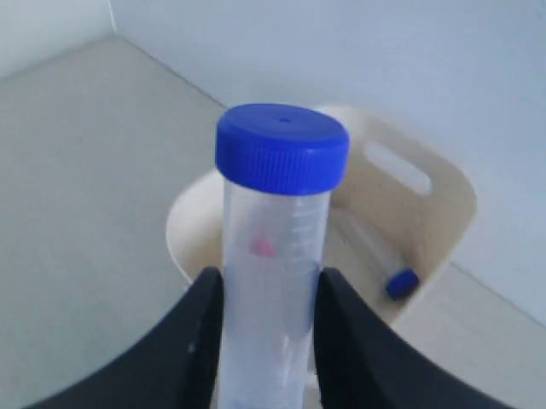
### Tell me if pixel (x=408, y=271) is nearer to the camera than 0.2m. (yes/no)
No

### Is pixel (x=406, y=253) at less than 0.98m from the camera? (yes/no)
Yes

### Less than 0.22m between the lens and pixel (x=525, y=266)? (yes/no)
No

### Tell me the distance between pixel (x=202, y=296) and pixel (x=268, y=25). I need it in m.
0.441

### Taking depth into account, what's the distance between pixel (x=200, y=223) and pixel (x=406, y=253) (m)?
0.227

### At what distance from the camera does pixel (x=200, y=223) appear (m)?
0.373

### If you measured straight from pixel (x=371, y=181) to pixel (x=408, y=271) with a ruler, what would you get (m)?
0.100

### Tell me the distance between the camera and pixel (x=268, y=25). I need it in m.
0.484

